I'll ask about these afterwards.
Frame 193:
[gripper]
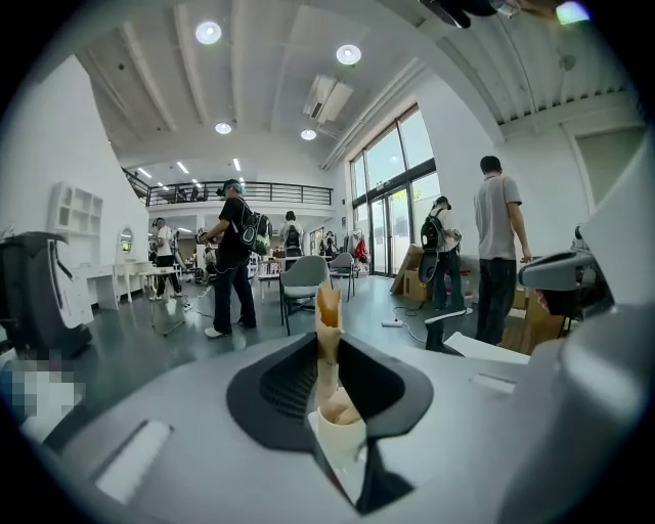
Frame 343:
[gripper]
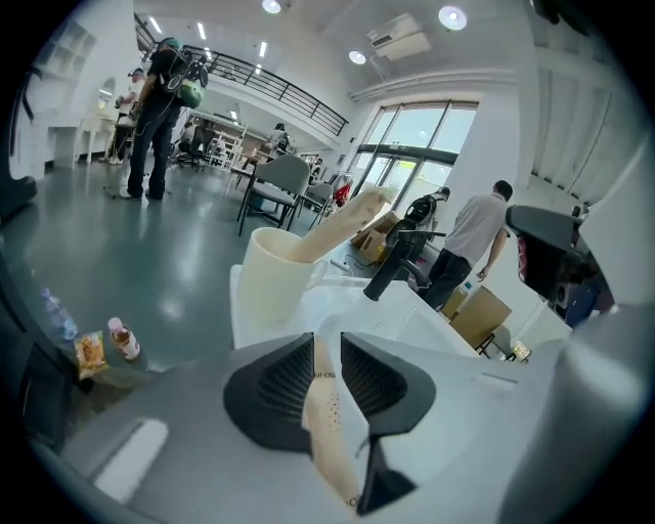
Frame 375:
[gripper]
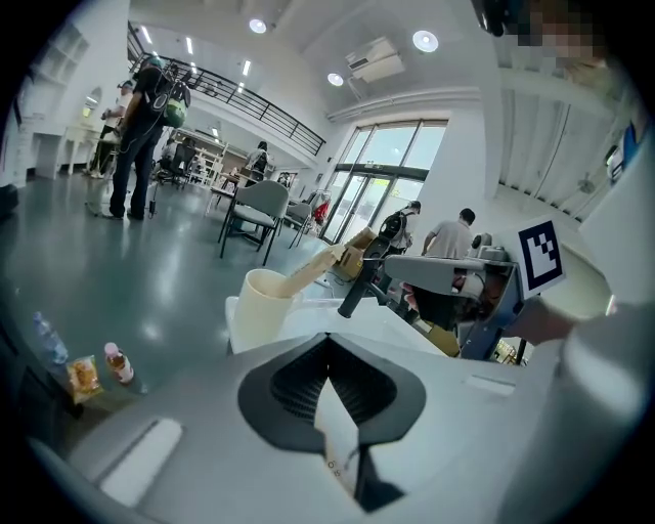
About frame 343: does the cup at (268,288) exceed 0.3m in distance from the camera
no
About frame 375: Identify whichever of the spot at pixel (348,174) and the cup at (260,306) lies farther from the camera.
the spot at pixel (348,174)
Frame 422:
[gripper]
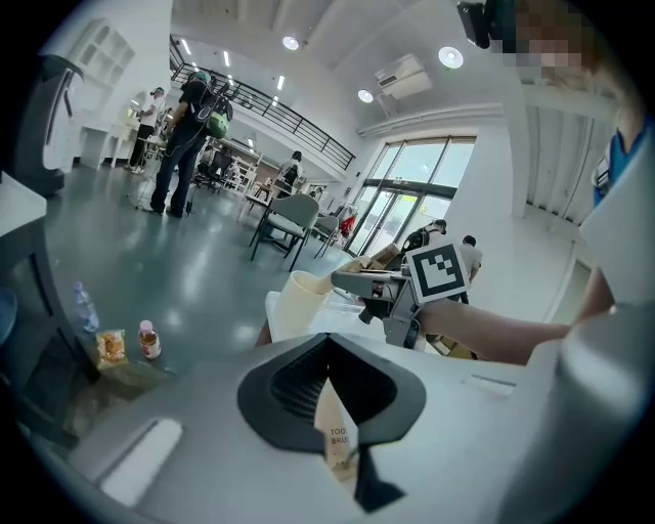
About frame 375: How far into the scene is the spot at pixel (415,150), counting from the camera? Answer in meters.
3.16m
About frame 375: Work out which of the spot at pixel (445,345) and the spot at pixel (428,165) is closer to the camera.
the spot at pixel (445,345)
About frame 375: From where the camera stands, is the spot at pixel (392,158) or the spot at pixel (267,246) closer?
the spot at pixel (267,246)
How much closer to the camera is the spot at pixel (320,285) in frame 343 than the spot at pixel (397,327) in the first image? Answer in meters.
1.18m
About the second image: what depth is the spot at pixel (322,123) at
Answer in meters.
4.69m
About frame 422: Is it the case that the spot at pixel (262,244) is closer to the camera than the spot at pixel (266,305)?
no
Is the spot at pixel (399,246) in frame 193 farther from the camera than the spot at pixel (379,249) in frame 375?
yes
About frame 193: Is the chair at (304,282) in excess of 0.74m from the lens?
yes
